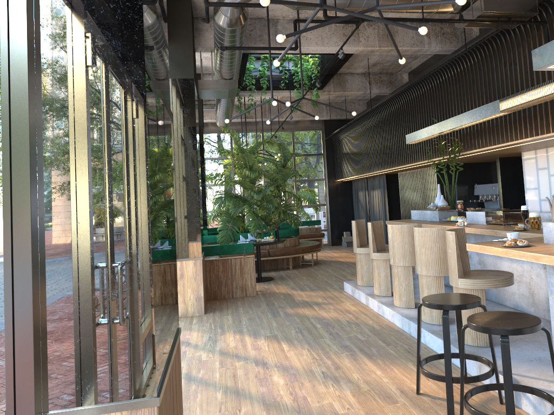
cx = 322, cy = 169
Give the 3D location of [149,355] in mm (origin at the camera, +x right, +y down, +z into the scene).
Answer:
(-632, 684, 1756)

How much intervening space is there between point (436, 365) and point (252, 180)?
25.4ft

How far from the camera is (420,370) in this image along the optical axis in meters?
3.40

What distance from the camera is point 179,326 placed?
5.99 meters

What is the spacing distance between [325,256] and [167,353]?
33.9ft

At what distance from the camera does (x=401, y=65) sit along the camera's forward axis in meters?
11.1

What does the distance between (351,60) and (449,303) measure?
7849 mm

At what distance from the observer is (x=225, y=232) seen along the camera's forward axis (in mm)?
10342

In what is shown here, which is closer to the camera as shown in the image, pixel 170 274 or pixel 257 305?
pixel 170 274

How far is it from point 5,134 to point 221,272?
626 centimetres

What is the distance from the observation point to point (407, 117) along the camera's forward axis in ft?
31.1

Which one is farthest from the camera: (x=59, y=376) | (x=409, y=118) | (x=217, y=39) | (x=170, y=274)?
(x=409, y=118)

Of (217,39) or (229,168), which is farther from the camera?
(229,168)

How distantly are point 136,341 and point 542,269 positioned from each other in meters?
4.18

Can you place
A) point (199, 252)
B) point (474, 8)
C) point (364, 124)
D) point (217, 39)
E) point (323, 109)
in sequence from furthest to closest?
point (323, 109) > point (364, 124) > point (199, 252) > point (217, 39) > point (474, 8)

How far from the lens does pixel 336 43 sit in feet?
26.2

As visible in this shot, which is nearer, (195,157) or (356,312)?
(356,312)

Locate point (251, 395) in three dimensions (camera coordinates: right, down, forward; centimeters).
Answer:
(-54, 173, 367)

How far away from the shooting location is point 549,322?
465 centimetres

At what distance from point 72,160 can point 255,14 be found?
20.7 ft

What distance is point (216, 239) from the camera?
34.1ft

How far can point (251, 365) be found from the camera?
4.36m

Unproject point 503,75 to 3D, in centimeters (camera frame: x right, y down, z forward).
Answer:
(236, -122, 626)
